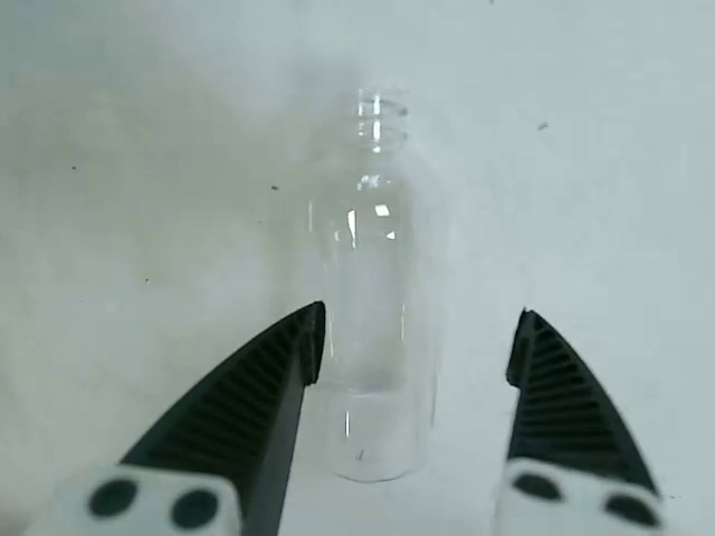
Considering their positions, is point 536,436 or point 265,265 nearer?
point 536,436

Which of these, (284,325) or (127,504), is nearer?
(127,504)

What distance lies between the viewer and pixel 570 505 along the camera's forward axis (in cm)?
7.1

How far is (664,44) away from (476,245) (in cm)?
7.6

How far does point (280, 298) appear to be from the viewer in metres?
0.171

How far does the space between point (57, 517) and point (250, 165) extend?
10.9 centimetres

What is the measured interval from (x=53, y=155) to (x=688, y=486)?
25.8 cm

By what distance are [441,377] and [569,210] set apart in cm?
7.2

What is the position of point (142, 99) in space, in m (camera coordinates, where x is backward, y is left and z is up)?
(-0.148, 0.065, 0.049)

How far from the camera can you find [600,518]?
6.9 cm

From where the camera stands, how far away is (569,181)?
0.509 feet

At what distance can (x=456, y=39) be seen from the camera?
14.1 cm

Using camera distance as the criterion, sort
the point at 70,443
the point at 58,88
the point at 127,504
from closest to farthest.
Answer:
the point at 127,504
the point at 58,88
the point at 70,443

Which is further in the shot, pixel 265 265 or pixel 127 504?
pixel 265 265

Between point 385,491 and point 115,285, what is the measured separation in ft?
0.420

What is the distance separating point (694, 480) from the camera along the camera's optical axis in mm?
198

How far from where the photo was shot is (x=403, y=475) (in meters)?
0.198

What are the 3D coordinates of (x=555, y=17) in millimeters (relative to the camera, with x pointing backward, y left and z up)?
(-139, -52, 69)

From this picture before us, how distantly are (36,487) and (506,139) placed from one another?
224mm

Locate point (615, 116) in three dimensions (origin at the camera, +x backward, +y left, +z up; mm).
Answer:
(-148, -73, 44)

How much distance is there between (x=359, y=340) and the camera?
0.176 meters

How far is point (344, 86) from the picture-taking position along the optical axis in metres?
0.146

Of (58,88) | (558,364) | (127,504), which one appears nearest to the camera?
(127,504)
